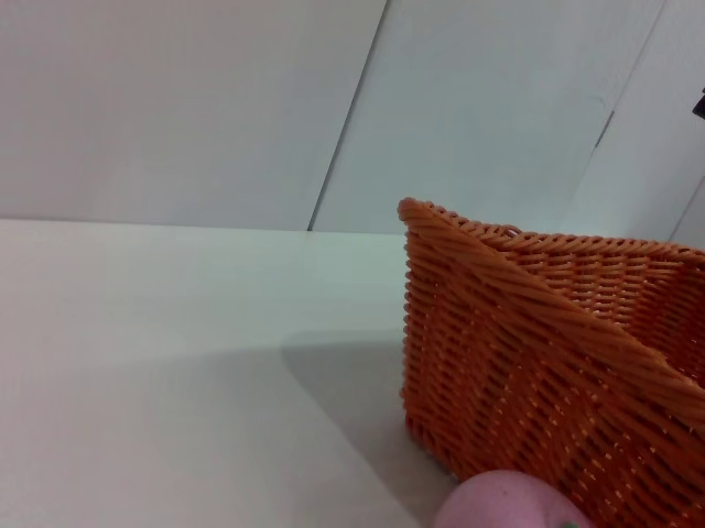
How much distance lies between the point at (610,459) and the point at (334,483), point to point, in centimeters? About 11.7 cm.
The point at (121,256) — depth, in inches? About 16.5 in.
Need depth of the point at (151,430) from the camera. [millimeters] About 287 mm.
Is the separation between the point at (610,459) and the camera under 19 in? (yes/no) Yes.
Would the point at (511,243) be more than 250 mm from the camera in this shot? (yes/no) Yes.
